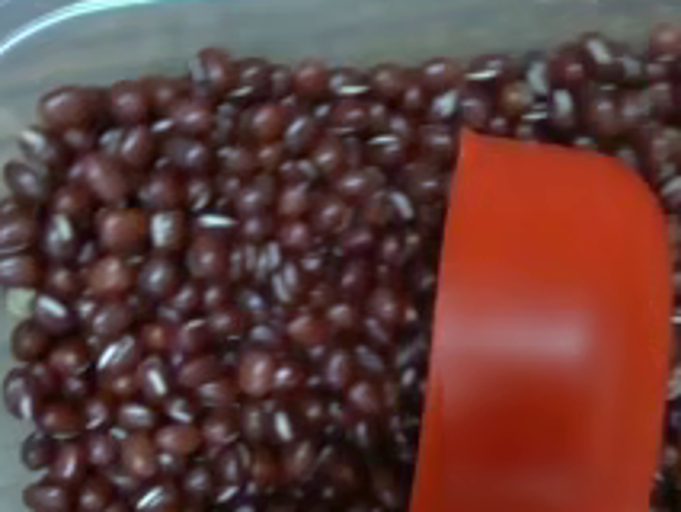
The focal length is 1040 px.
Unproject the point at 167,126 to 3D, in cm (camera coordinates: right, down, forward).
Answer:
(-2.6, -2.0, 16.8)

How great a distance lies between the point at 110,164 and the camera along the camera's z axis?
16.5cm

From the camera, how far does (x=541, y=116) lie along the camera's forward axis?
0.571 feet

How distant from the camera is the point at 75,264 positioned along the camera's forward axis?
0.546 feet

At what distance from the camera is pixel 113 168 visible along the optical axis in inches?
6.49

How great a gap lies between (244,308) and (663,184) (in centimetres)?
7.2

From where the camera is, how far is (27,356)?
165 millimetres

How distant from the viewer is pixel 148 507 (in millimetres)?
167

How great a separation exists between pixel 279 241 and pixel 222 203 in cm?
1.1

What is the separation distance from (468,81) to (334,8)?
45mm

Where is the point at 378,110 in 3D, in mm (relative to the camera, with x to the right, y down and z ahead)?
(7, -23, 174)

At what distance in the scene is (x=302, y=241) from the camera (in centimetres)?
17.1

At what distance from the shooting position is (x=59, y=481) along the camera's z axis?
0.163 metres

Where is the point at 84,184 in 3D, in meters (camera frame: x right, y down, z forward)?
(-0.038, -0.010, 0.165)

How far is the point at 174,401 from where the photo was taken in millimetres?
170
